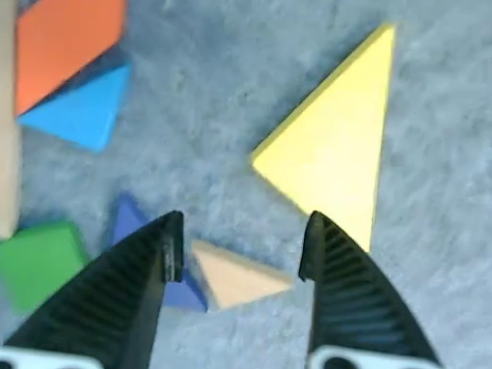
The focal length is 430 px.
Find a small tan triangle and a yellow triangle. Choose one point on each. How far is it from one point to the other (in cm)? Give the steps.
Small tan triangle: at (238, 276), depth ~ 18.4 cm
Yellow triangle: at (334, 149), depth ~ 16.5 cm
Offset across the image ~ 6.4 cm
Depth offset = 18.4 - 16.5 = 1.9 cm
Total distance = sqrt(offset across the image**2 + depth offset**2) = sqrt(6.4**2 + 1.9**2) = 6.7 cm
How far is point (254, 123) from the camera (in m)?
0.170
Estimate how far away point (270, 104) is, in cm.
16.7
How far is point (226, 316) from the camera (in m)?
0.202
